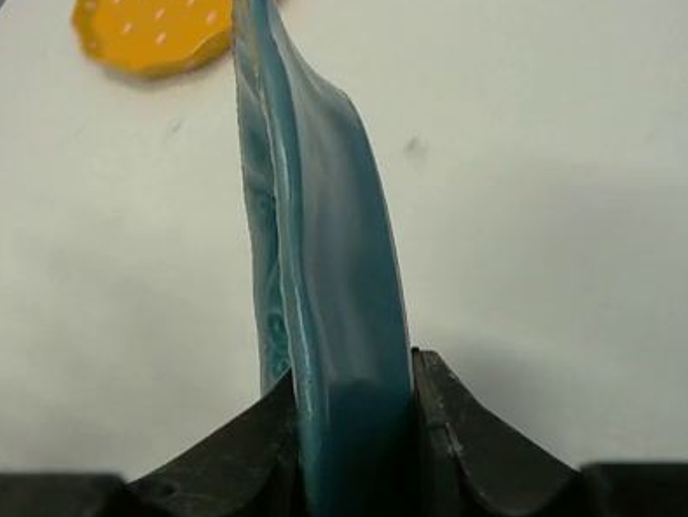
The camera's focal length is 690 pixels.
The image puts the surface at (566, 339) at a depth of 353 mm.
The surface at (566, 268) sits 369 mm from the camera.
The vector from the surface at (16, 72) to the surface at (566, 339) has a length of 532 mm.
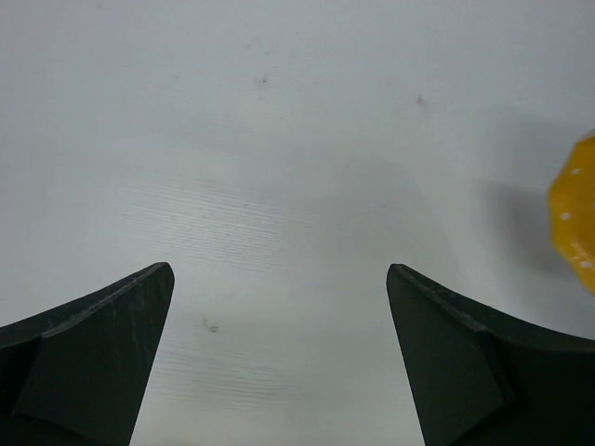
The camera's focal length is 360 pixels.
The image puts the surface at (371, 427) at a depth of 375 mm.
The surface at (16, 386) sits 65 mm from the camera.
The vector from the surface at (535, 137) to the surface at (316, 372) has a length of 399 mm.
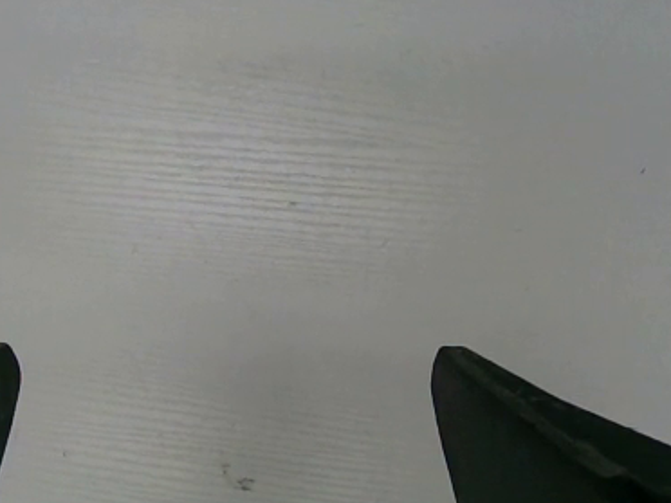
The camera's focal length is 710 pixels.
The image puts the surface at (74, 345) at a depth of 312 mm.
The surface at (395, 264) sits 324 mm from the camera.
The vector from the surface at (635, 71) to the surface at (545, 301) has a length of 110 mm.
